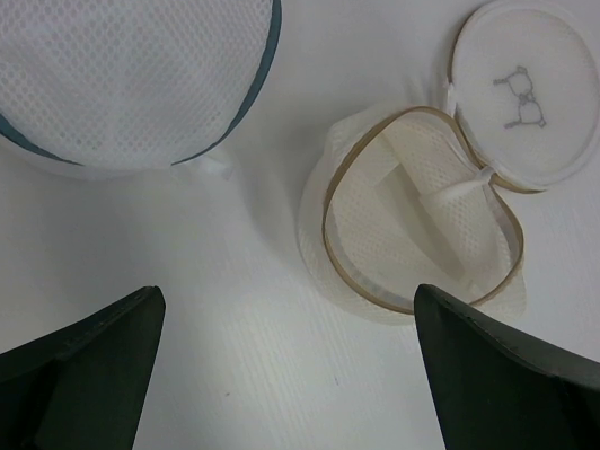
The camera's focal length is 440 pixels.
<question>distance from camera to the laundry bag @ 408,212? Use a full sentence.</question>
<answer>The laundry bag @ 408,212 has a depth from the camera of 32.9 centimetres.</answer>
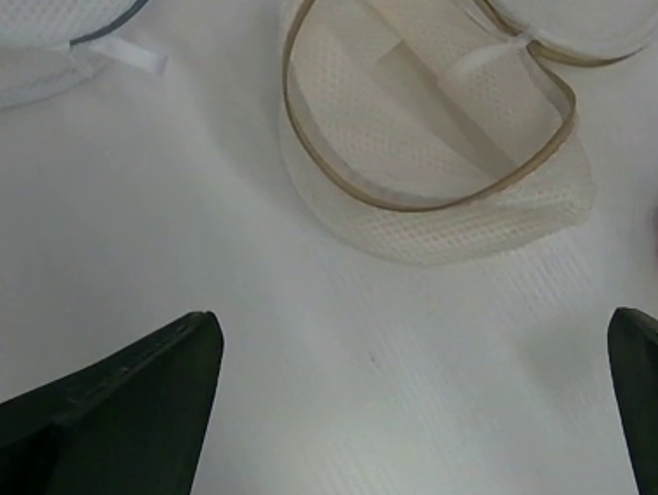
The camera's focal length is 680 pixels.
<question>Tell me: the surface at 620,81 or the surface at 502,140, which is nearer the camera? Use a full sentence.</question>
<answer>From the camera's viewpoint, the closer of the surface at 620,81 and the surface at 502,140 is the surface at 502,140.</answer>
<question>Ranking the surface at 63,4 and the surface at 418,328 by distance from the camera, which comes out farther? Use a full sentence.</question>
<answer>Checking the surface at 63,4 against the surface at 418,328, the farther from the camera turns out to be the surface at 418,328.</answer>
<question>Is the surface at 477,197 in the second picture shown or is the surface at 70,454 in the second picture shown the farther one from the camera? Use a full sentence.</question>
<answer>Comparing the surface at 477,197 in the second picture shown with the surface at 70,454 in the second picture shown, the object at greater depth is the surface at 477,197 in the second picture shown.</answer>
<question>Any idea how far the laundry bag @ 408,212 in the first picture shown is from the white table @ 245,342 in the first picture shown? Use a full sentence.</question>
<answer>The distance separating the laundry bag @ 408,212 in the first picture shown and the white table @ 245,342 in the first picture shown is roughly 15.7 centimetres.</answer>
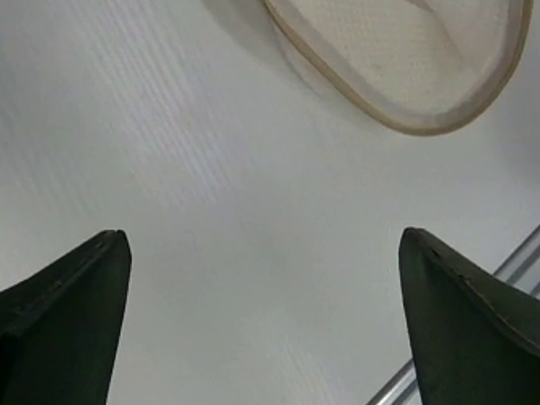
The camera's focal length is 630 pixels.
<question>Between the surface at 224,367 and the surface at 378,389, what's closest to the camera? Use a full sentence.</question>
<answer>For the surface at 224,367 versus the surface at 378,389, closer to the camera is the surface at 224,367.</answer>
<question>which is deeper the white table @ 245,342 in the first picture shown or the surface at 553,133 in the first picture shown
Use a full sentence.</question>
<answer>Of the white table @ 245,342 in the first picture shown and the surface at 553,133 in the first picture shown, the camera is farther from the surface at 553,133 in the first picture shown.</answer>
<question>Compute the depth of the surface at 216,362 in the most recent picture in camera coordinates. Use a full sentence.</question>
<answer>Looking through the camera, the surface at 216,362 in the most recent picture is about 33.3 centimetres away.</answer>
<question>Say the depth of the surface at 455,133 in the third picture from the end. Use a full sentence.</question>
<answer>The surface at 455,133 in the third picture from the end sits 34.6 centimetres from the camera.</answer>
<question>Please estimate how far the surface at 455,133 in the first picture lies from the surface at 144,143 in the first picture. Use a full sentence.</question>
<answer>Measured point to point, the surface at 455,133 in the first picture and the surface at 144,143 in the first picture are 23.4 centimetres apart.</answer>
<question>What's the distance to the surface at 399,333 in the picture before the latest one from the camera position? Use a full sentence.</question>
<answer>Seen from the camera, the surface at 399,333 in the picture before the latest one lies at a depth of 38.2 centimetres.</answer>
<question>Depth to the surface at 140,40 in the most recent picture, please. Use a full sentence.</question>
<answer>Relative to the camera, the surface at 140,40 in the most recent picture sits at a depth of 27.4 centimetres.</answer>
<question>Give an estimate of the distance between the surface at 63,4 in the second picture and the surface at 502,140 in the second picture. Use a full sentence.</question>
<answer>The estimated distance from the surface at 502,140 in the second picture to the surface at 63,4 in the second picture is 22.0 centimetres.</answer>
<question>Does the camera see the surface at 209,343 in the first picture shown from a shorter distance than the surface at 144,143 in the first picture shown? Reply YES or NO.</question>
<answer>NO</answer>
